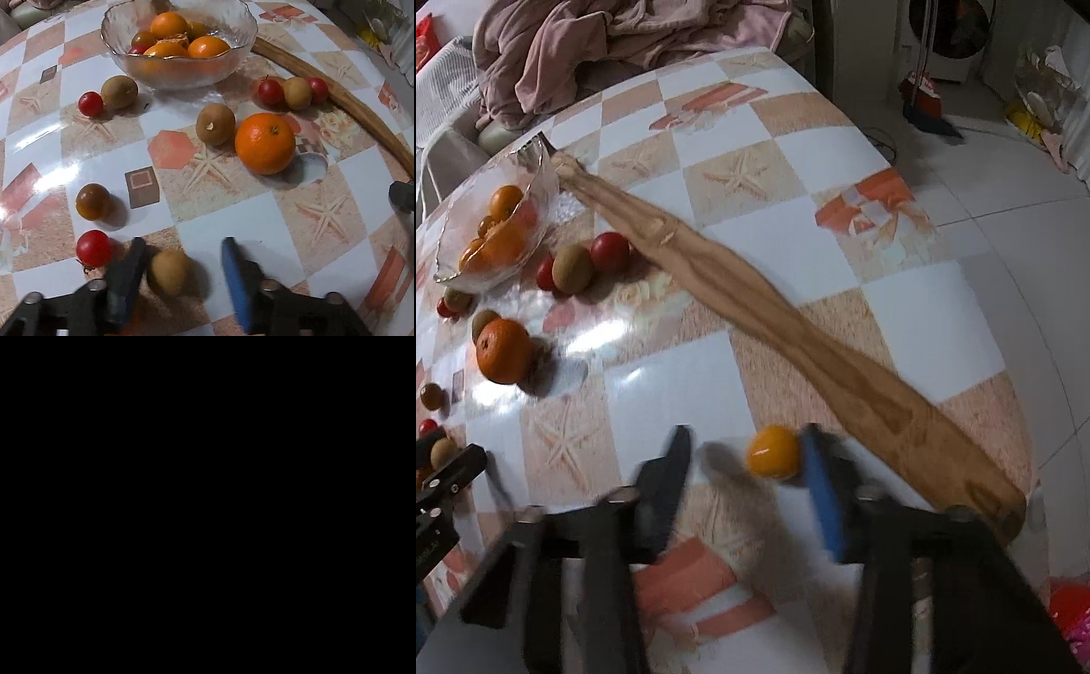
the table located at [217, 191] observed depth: 5.5 in
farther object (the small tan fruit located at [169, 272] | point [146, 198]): point [146, 198]
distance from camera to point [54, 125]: 6.0 in
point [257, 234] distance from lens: 5.1 in
